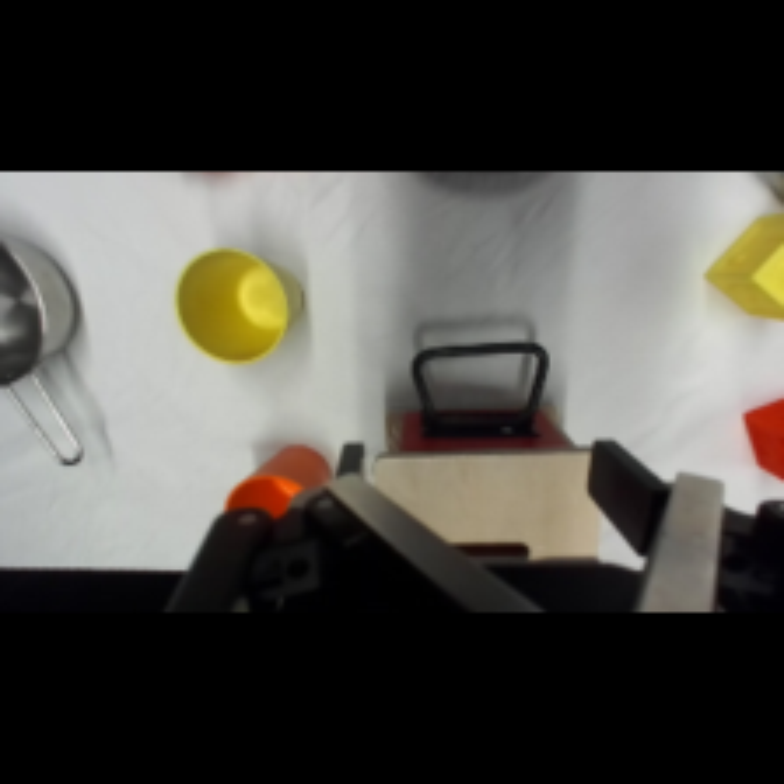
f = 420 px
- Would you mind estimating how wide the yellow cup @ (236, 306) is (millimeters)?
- approximately 95 mm
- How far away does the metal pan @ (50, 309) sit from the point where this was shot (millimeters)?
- approximately 344 mm
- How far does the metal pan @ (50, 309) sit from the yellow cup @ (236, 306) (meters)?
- approximately 0.144 m
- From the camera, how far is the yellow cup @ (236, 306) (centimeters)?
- approximately 36.8 cm
